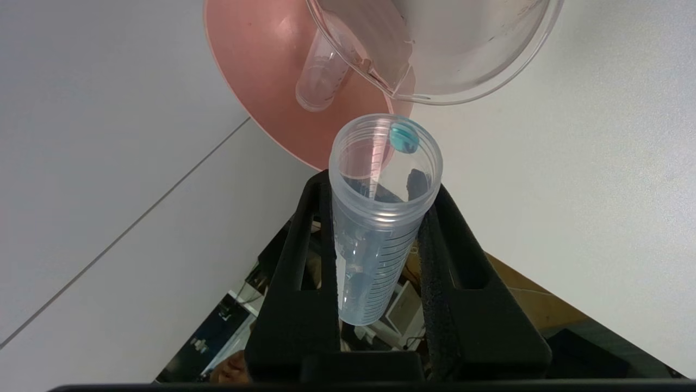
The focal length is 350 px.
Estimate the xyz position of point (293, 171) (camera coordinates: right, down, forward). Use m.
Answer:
(-0.097, -0.042, 0.675)

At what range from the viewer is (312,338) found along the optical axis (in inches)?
2.71

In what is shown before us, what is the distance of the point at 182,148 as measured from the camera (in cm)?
37.1

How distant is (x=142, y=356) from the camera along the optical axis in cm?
55.4

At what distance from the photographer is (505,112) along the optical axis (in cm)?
23.7

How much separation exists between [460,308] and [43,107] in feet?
0.949

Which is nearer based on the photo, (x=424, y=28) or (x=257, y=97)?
(x=424, y=28)

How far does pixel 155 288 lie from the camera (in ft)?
1.559

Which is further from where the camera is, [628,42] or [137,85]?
[137,85]

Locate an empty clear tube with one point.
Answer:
[321,76]

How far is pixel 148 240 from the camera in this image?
1.326ft

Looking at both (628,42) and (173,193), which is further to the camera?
(173,193)

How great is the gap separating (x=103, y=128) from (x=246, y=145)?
208 mm

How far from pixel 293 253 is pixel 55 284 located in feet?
1.154

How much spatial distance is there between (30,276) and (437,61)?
37.3cm

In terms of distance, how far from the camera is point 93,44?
239mm

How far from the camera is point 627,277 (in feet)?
0.916

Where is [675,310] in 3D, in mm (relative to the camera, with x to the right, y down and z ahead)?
(260, 92, 274)
